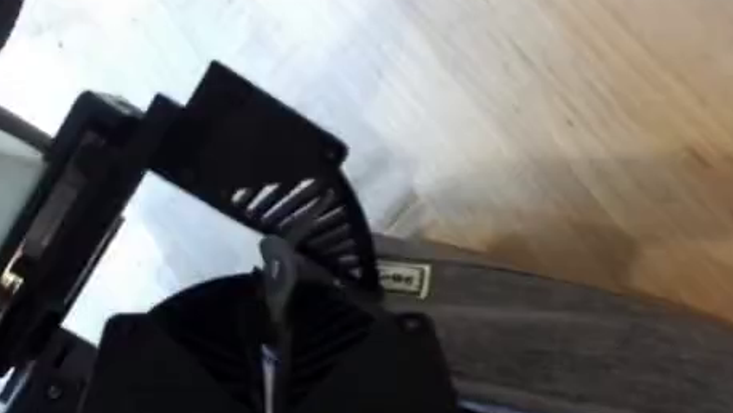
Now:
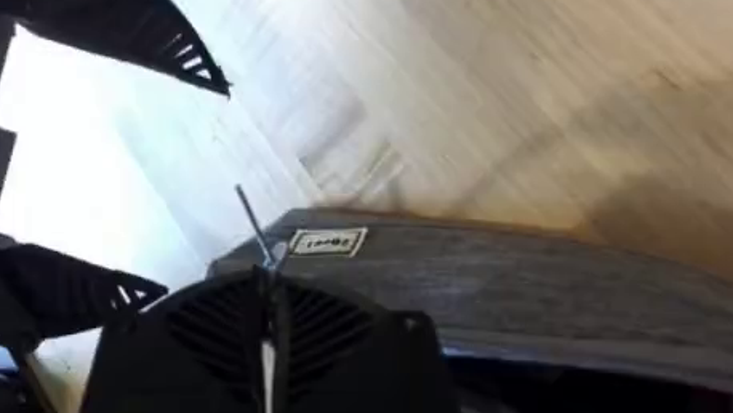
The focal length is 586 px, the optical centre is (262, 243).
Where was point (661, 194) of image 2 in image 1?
[691, 266]
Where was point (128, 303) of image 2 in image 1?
hidden
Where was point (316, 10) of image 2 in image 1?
[343, 54]
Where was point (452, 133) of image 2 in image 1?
[482, 191]
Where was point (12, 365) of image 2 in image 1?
out of view
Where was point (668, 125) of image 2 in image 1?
[699, 200]
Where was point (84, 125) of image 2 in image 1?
hidden
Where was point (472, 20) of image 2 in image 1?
[509, 81]
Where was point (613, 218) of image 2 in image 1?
[643, 287]
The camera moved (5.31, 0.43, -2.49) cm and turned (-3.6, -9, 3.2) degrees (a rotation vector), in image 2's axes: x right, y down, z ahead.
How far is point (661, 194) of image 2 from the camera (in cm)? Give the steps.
Match in image 1: (691, 266)
Lens distortion: small
Without the rotation = (691, 266) rotated by (3.6, 9, -3.2) degrees = (852, 199)
Shift in x = 852 - 661 = 191 px
Pixels from centre = 852 - 262 = 590 px
Depth = (focal length · move right - pixels from centre · move ahead) / shift = (586 · 5.31 - 590 · (-2.49)) / 191 = (3111.66 - (-1469.1)) / 191 = 4580.76 / 191 = 24.0 cm
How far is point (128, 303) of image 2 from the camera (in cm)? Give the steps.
Match in image 1: hidden, so can't triangulate
Depth by eye ≈ 28.1 cm
